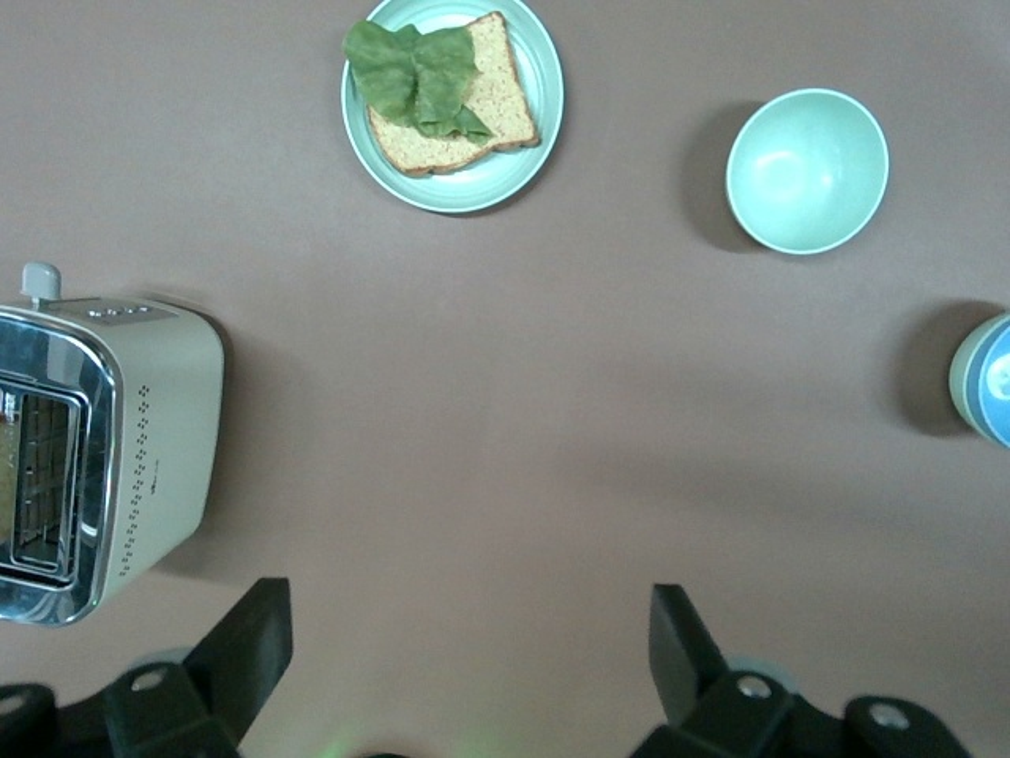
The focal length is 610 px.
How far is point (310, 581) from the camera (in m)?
0.661
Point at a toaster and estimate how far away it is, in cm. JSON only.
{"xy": [111, 379], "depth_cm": 44.5}
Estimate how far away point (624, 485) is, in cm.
62.7
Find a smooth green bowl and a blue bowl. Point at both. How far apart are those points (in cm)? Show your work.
Smooth green bowl: at (808, 158), depth ≈ 55.1 cm
Blue bowl: at (980, 370), depth ≈ 52.6 cm
Offset across the image ≈ 23.7 cm
Depth offset = 55.1 - 52.6 = 2.5 cm
Straight-line distance = √(offset across the image² + depth offset²) = √(23.7² + 2.5²) = 23.8 cm
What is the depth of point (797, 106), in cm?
51.7
